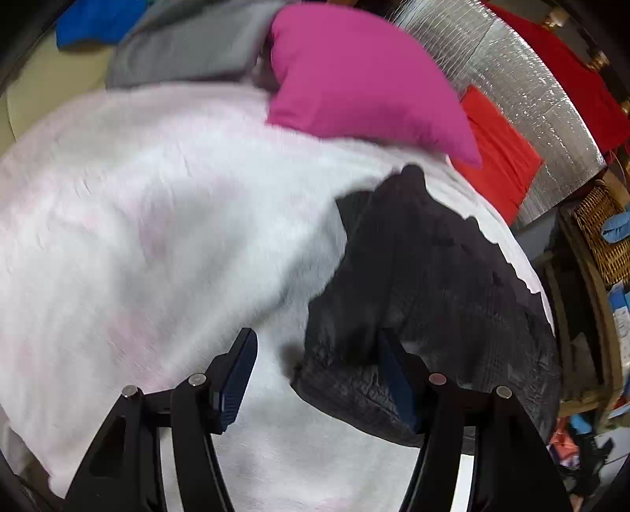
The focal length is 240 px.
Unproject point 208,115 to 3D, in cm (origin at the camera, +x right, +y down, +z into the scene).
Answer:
(-13.2, -19.1, 23.2)

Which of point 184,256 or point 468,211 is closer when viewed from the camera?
point 184,256

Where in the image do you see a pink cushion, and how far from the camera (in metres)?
[354,71], 0.246 metres

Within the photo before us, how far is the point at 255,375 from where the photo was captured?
0.453 ft

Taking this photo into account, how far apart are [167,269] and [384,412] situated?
0.538ft

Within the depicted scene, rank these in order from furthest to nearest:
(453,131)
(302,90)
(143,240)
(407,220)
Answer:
(453,131), (302,90), (407,220), (143,240)

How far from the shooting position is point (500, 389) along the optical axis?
2.39 inches

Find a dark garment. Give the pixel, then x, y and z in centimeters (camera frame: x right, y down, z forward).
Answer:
[425,299], at (7.9, 2.1, 15.9)

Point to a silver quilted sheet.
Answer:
[512, 91]

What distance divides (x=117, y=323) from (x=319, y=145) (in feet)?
0.92

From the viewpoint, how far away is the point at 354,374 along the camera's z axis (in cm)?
11.4

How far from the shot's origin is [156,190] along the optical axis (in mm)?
165

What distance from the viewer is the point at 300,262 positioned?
18.7 cm

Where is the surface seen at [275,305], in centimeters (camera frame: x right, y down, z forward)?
(-2.7, 2.4, 16.3)

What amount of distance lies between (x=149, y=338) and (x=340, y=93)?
0.33 meters

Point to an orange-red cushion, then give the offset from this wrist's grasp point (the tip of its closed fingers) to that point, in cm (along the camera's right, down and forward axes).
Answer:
(496, 149), offset (57.2, -41.5, 40.3)

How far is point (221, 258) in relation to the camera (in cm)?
16.3

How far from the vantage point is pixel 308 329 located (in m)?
0.12

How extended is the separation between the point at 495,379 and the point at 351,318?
141 mm

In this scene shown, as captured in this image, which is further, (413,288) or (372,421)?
(413,288)

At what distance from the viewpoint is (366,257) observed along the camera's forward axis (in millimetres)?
150
